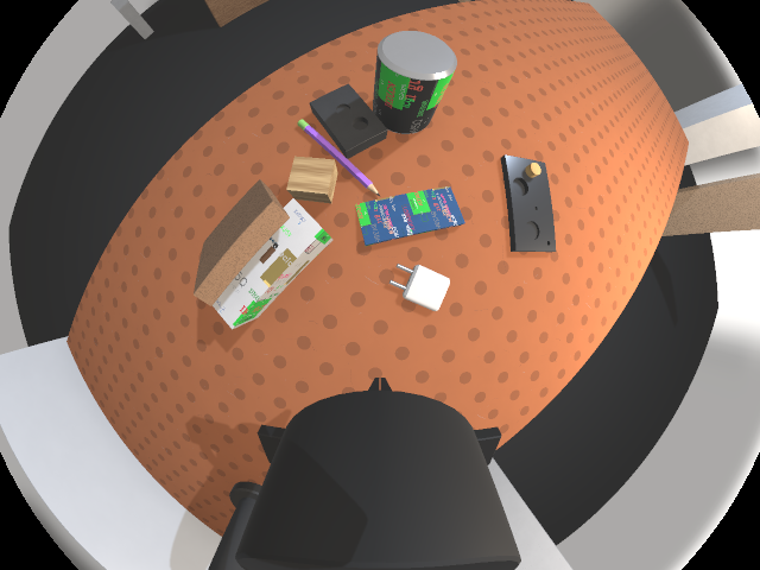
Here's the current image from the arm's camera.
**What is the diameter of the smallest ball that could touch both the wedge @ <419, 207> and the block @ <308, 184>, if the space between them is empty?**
2.6 cm.

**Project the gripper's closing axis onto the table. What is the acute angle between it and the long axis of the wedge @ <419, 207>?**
14°.

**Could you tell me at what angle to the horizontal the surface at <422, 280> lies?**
0°.

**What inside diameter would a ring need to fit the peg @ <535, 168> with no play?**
1.7 cm.

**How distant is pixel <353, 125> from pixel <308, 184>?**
9.8 cm.

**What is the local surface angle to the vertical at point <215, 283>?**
50°.

